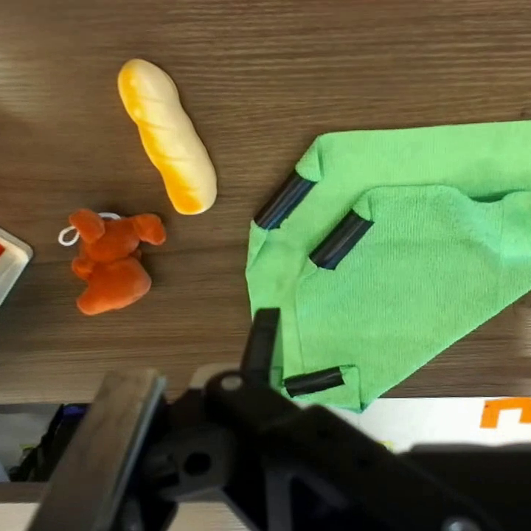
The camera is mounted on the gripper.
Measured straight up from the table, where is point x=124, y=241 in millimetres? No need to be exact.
21 mm
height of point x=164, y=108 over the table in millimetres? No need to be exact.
23 mm
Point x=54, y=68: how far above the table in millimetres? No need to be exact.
0 mm
